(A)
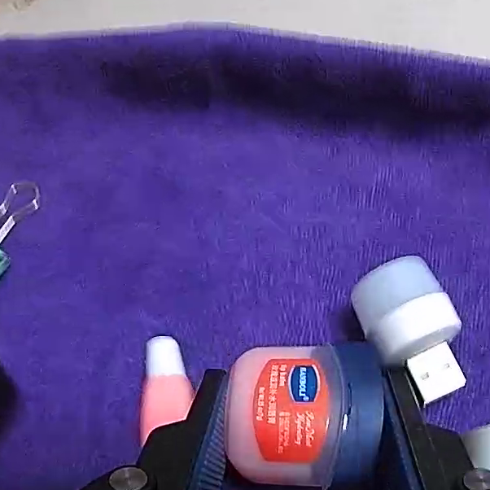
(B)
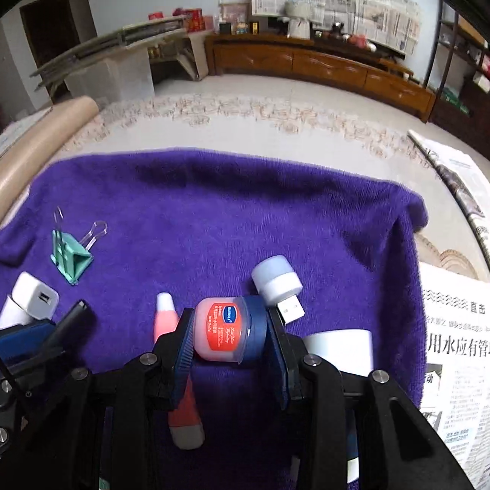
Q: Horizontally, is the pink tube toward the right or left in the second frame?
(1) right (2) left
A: (2) left
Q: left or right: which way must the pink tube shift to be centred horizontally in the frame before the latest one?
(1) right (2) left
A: (1) right
